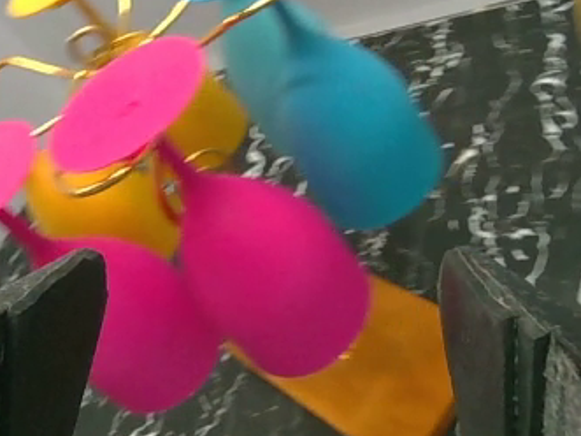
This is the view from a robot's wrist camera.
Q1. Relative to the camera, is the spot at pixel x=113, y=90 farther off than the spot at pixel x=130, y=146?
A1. yes

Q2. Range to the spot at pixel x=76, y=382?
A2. approx. 5 in

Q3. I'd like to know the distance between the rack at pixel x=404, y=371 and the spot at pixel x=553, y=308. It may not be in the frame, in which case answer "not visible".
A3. approx. 17 in

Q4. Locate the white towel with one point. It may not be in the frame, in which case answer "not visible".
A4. not visible

